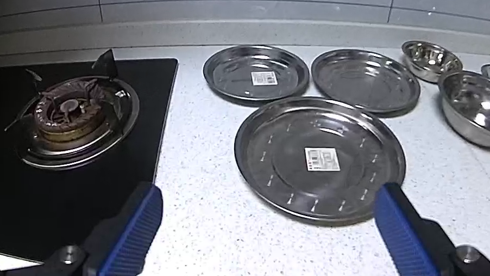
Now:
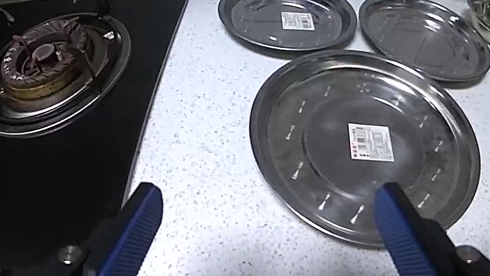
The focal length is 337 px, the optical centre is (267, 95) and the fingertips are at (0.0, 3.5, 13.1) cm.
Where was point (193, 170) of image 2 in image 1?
[197, 184]
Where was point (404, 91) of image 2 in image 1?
[346, 122]
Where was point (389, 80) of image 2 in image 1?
[334, 116]
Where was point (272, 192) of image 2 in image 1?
[254, 194]
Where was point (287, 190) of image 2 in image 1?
[264, 192]
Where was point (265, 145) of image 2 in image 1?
[246, 165]
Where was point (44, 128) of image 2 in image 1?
[76, 162]
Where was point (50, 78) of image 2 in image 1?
[80, 125]
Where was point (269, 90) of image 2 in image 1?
[245, 129]
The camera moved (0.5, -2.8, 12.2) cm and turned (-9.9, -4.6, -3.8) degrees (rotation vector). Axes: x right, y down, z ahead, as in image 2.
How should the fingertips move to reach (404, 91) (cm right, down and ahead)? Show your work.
Match in image 1: (346, 122)
Lens distortion: too large to triangulate
Depth by eye ≈ 33.2 cm
Right of the camera ≈ 14.3 cm
Down from the camera ≈ -0.5 cm
From the fingertips = (right, down, depth) - fingertips = (14.3, -0.5, 33.2) - (0.0, 3.5, 13.1) = (14.3, -4.0, 20.1) cm
Would closing now pinch that exact spot? no
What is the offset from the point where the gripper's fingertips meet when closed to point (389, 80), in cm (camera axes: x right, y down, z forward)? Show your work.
Match in image 1: (334, 116)
Lens distortion: too large to triangulate
Depth by eye ≈ 33.9 cm
Right of the camera ≈ 12.8 cm
Down from the camera ≈ -1.6 cm
From the fingertips = (right, down, depth) - fingertips = (12.8, -1.6, 33.9) - (0.0, 3.5, 13.1) = (12.8, -5.1, 20.8) cm
Would closing now pinch that exact spot? no
